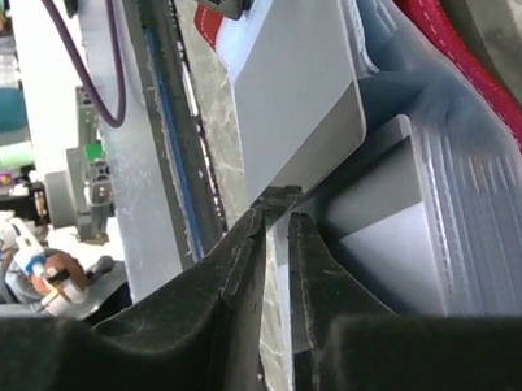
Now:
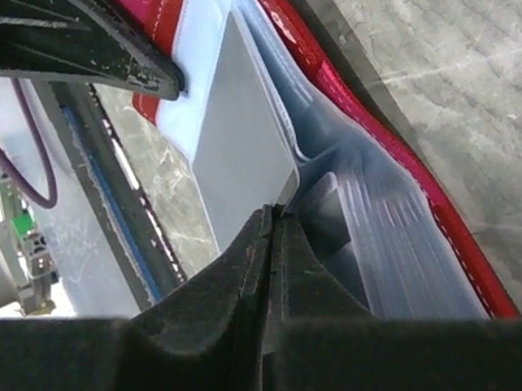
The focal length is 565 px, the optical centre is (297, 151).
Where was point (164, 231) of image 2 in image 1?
[212, 162]
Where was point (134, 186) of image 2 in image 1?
[193, 112]
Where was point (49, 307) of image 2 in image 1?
[103, 239]
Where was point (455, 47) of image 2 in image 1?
out of view
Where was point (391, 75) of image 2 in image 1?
out of view
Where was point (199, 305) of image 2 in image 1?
on the gripper
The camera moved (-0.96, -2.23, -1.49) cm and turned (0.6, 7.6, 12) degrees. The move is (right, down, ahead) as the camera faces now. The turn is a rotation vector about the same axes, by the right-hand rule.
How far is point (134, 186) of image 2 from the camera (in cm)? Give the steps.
Same point in image 1: (193, 112)
Lens distortion: small
With the camera's turn undone = (193, 112) rotated by (-0.6, -7.6, -12) degrees = (108, 148)
Disparity in y = 148 - 186 = -38 px
Pixels from centre = 148 - 151 = -3 px
Depth = (focal length * move down - pixels from centre * move ahead) / disparity = (565 * (-2.23) - (-3) * (-1.49)) / (-38) = (-1259.95 - 4.47) / (-38) = -1264.42 / (-38) = 33.3 cm
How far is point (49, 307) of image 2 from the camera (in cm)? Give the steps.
Same point in image 1: (103, 239)
Lens distortion: small
With the camera's turn undone = (103, 239) rotated by (-0.6, -7.6, -12) degrees = (40, 299)
Disparity in x = 40 - 49 = -9 px, too small to triangulate
Estimated depth ~ 105.1 cm
